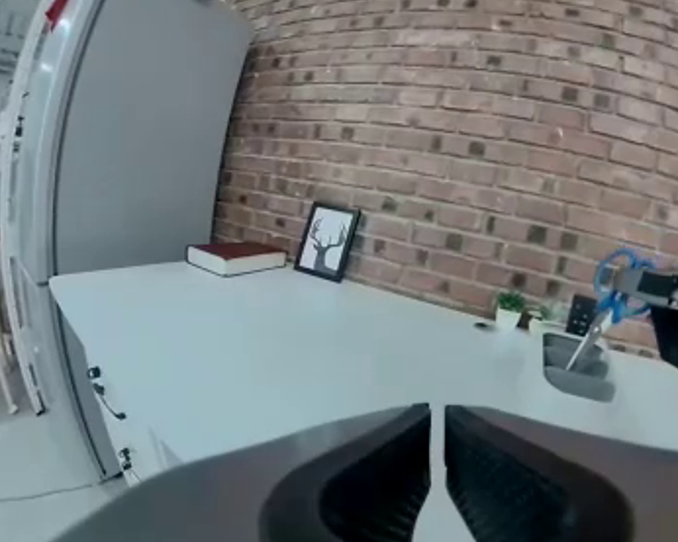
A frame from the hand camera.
### Is the container at column 584, row 368 nearer than 0.6 m to the camera or not?
yes

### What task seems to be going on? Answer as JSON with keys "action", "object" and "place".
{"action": "putting in or taking out", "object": "scissors", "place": "grey compartment holder"}

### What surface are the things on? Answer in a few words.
A white countertop

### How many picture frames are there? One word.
One

### So how far away from us is pixel column 377, row 59 in this picture? Round it.
around 0.74 m

